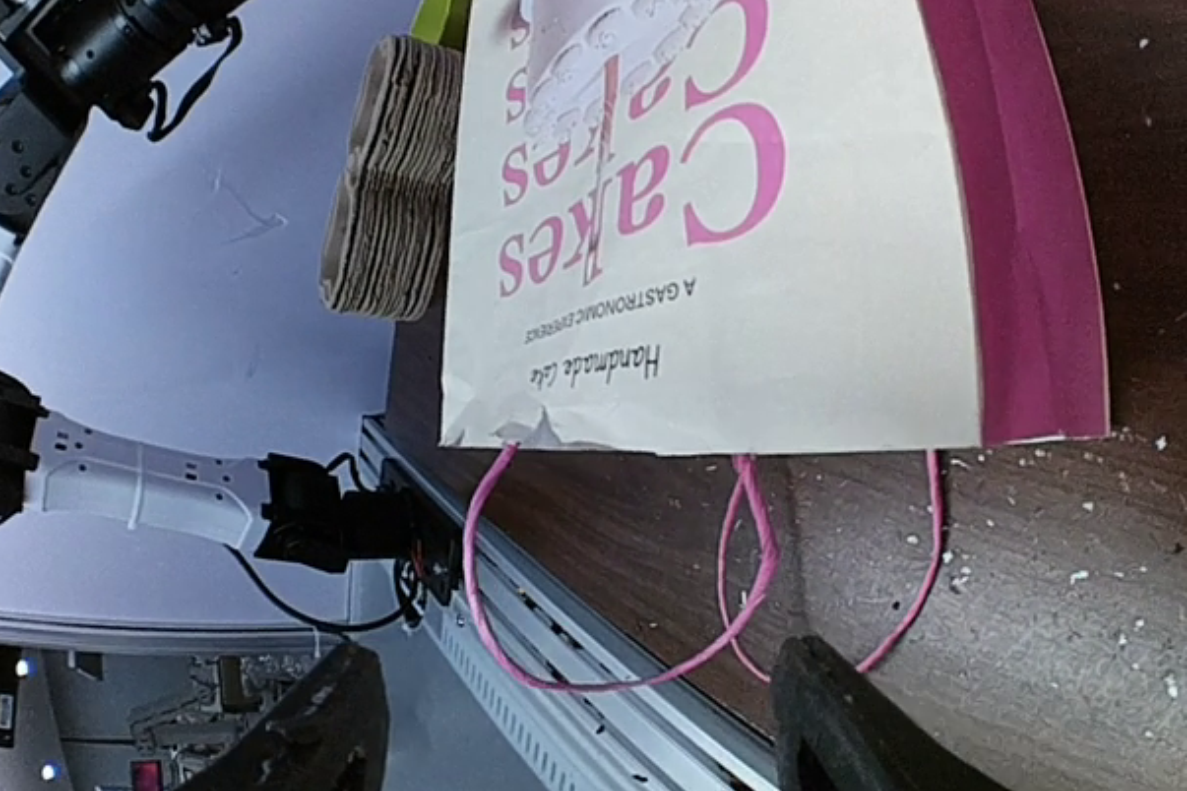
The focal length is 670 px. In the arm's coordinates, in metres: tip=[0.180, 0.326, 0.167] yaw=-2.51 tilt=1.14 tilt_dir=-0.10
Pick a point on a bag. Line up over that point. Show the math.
Bag: at (768, 209)
Spot straight below the gripper: (999, 550)
Error right in the image ≈ 0.006 m (measured parallel to the ground, though from here the point appears left of the landing spot)
Error up in the image ≈ 0.083 m
Image right, in the arm's axes = (cos(yaw), sin(yaw)) = (cos(-2.51), sin(-2.51)) = (-0.807, -0.590)
Image up, in the arm's axes = (-sin(yaw), cos(yaw)) = (0.590, -0.807)
Move = error right × image right + error up × image up = 0.006 × (-0.807, -0.590) + 0.083 × (0.590, -0.807) = (0.044, -0.071) m
Goal = tip + move = (0.180, 0.326) + (0.044, -0.071) = (0.224, 0.255) m
Distance to move = √(0.044² + (-0.071)²) = 0.084 m
Lined up to begin with (within 0.02 m)? 0.084 ≥ 0.02, so no
